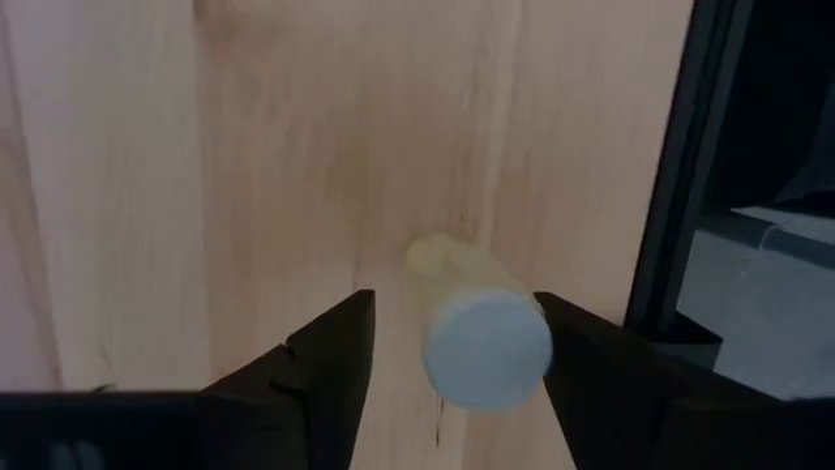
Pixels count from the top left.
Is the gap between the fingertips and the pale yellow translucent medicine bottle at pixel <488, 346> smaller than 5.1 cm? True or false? True
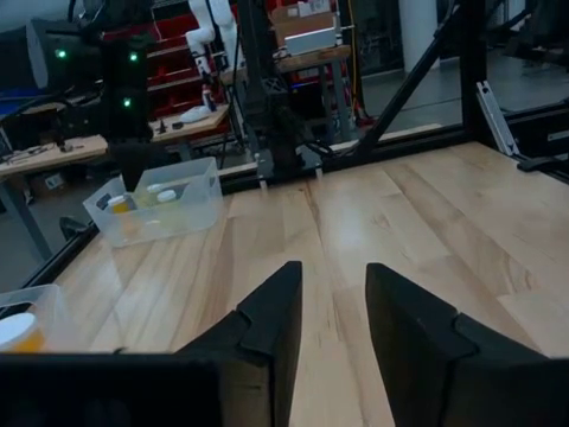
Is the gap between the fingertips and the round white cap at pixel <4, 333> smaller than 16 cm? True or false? False
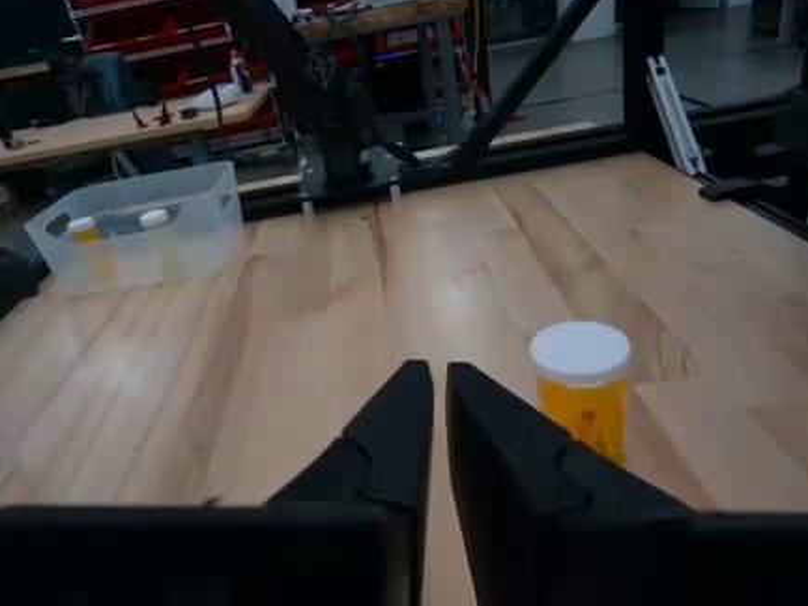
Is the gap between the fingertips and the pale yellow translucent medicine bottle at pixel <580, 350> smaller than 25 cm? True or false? True
